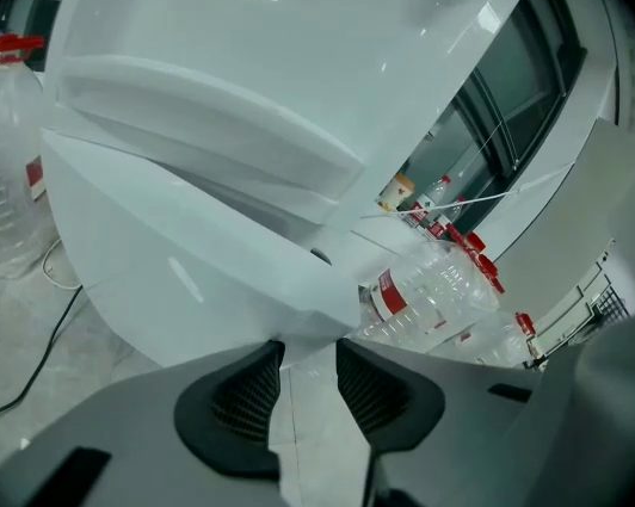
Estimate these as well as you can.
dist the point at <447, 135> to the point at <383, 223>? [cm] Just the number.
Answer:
76
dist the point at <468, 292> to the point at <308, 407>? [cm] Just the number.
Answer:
58
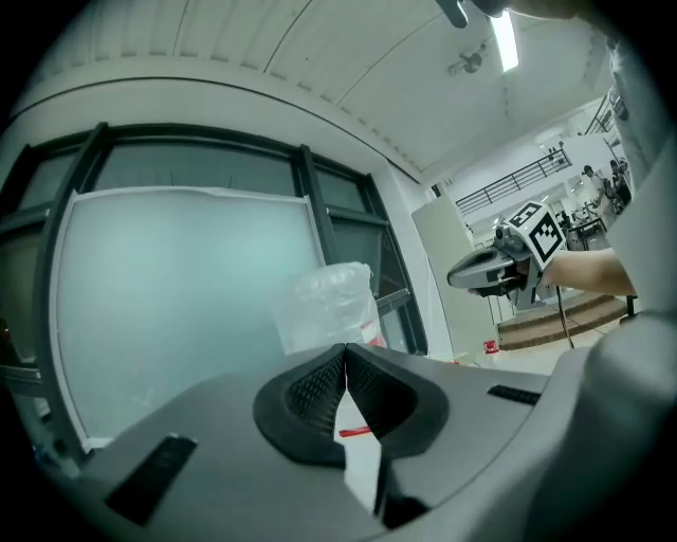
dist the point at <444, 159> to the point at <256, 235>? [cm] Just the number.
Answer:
296
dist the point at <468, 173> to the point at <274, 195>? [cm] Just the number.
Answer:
834
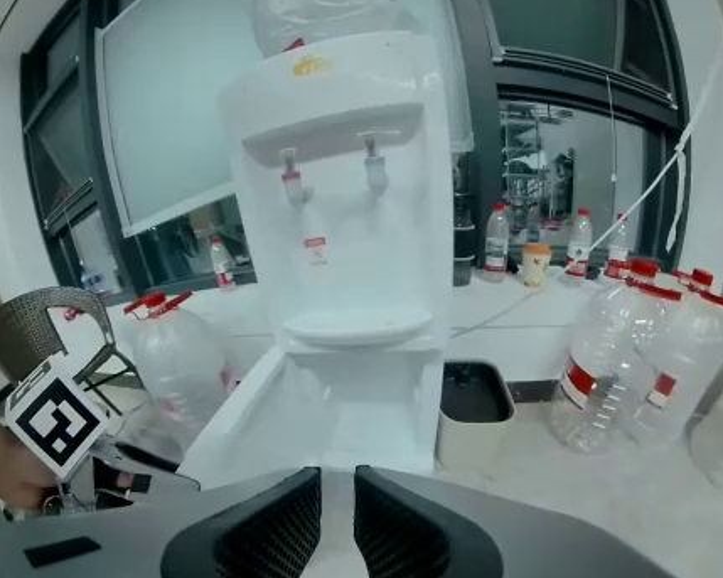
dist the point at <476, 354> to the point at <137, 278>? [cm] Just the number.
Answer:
160
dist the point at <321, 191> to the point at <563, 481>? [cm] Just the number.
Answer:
84
